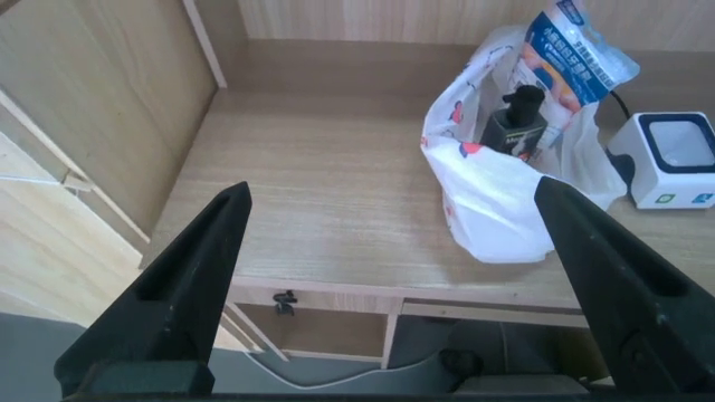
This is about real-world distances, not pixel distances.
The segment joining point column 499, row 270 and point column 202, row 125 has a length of 0.456 metres.
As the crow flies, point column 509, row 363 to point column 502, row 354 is 0.029 metres.
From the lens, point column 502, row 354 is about 1.027 metres away.
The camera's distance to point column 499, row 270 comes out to 0.417 metres.
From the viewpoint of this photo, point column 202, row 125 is 0.545 metres away.
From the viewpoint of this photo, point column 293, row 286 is 0.422 metres away.
